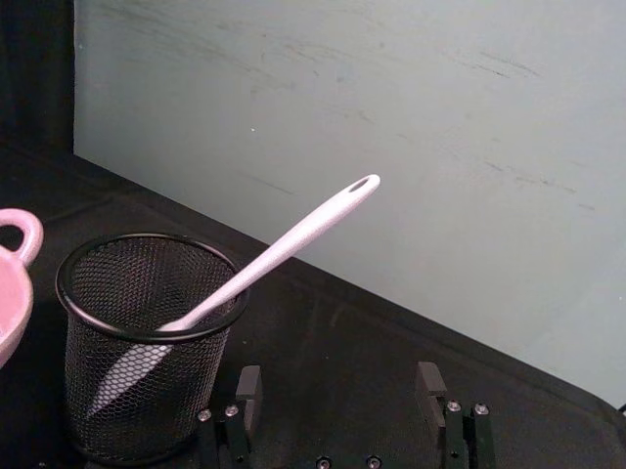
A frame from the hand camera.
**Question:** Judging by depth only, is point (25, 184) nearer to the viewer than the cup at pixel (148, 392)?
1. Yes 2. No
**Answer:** 2. No

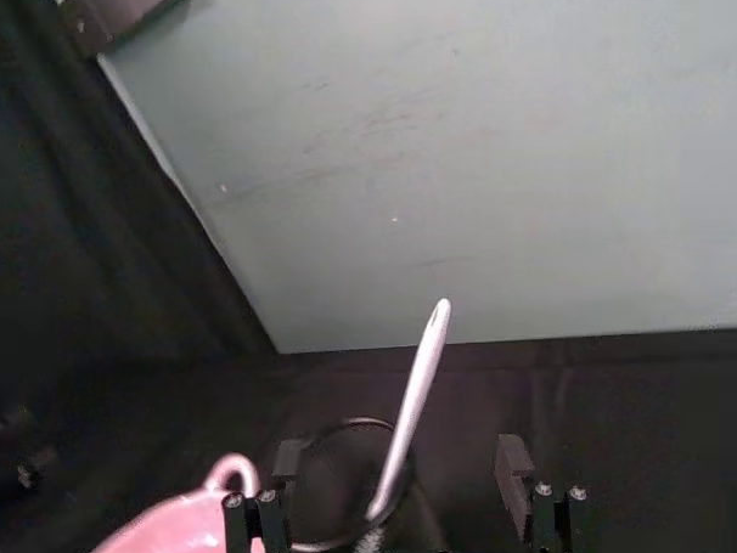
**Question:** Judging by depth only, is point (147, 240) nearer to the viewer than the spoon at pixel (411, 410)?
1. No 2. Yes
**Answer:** 1. No

